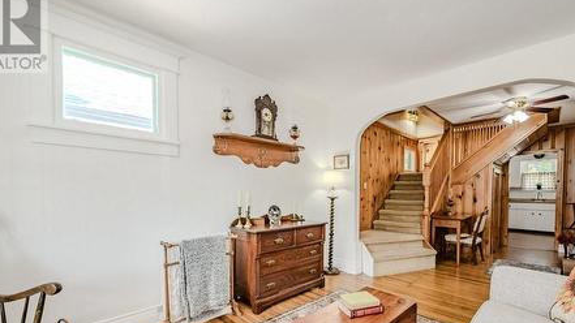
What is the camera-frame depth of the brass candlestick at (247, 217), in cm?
311.4
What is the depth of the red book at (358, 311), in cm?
176.2
